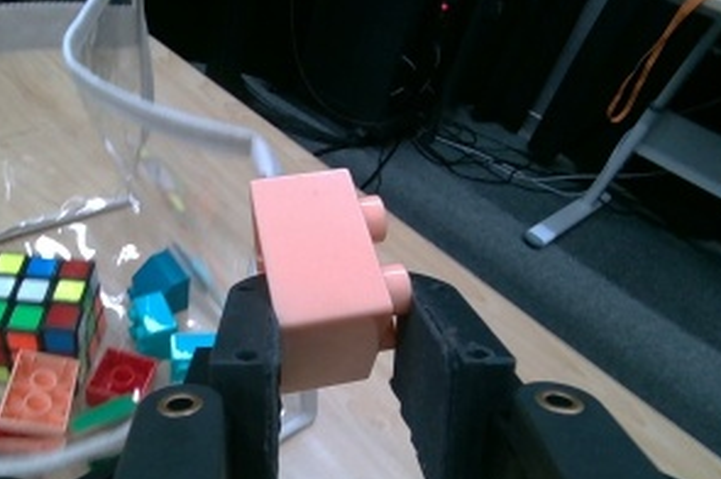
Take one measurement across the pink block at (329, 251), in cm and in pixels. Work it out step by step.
True size: about 4.1 cm
Edges: (315, 174), (354, 380)
Size in pixels = sqrt((354 - 315)^2 + (380 - 174)^2) = 210 px
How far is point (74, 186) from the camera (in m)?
0.447
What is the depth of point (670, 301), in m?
1.594
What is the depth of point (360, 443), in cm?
33.3
